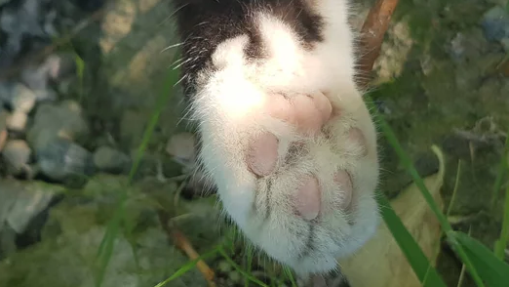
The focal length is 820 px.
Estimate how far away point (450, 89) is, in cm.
28.3
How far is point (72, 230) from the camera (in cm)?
26.5
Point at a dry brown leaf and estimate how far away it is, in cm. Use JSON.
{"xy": [387, 258], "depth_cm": 24.4}
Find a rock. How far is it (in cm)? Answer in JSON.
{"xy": [57, 124], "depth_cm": 29.5}
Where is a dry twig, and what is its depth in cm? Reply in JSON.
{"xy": [193, 256], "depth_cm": 25.7}
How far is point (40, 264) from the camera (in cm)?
25.9
